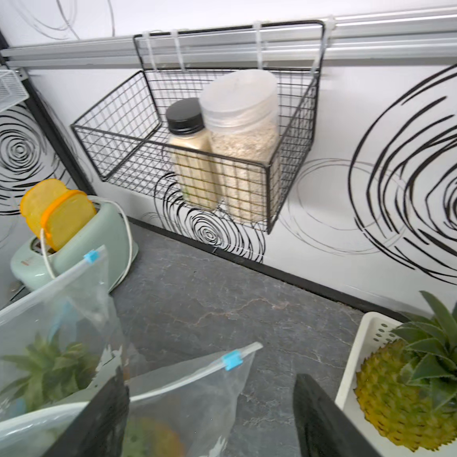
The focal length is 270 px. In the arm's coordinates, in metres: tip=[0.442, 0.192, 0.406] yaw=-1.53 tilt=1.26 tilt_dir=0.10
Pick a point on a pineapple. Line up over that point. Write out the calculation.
Pineapple: pixel (430, 379)
Spot straight below the gripper: below the image
Offset right in the image ≈ 0.174 m
Offset up in the image ≈ 0.059 m
Image right, in the arm's axes = (cos(yaw), sin(yaw)) = (cos(-1.53), sin(-1.53)) = (0.041, -0.999)
Image up, in the arm's axes = (-sin(yaw), cos(yaw)) = (0.999, 0.041)
Move = offset right · image right + offset up · image up = 0.174 · (0.041, -0.999) + 0.059 · (0.999, 0.041) = (0.066, -0.171) m
Goal = tip + move = (0.442, 0.192) + (0.066, -0.171) = (0.508, 0.021) m
Length of the move = √(0.066² + (-0.171)²) = 0.183 m
Lined up already (within 0.02 m)? 0.183 ≥ 0.02, so no
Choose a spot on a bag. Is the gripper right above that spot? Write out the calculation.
Bag: pixel (48, 344)
Spot straight below the gripper: below the image
Offset right in the image ≈ -0.225 m
Offset up in the image ≈ 0.104 m
Image right, in the arm's axes = (cos(yaw), sin(yaw)) = (cos(-1.53), sin(-1.53)) = (0.041, -0.999)
Image up, in the arm's axes = (-sin(yaw), cos(yaw)) = (0.999, 0.041)
Move = offset right · image right + offset up · image up = -0.225 · (0.041, -0.999) + 0.104 · (0.999, 0.041) = (0.095, 0.229) m
Goal = tip + move = (0.442, 0.192) + (0.095, 0.229) = (0.537, 0.421) m
Length of the move = √(0.095² + 0.229²) = 0.248 m
Lined up (within 0.02 m)? 0.248 ≥ 0.02, so no
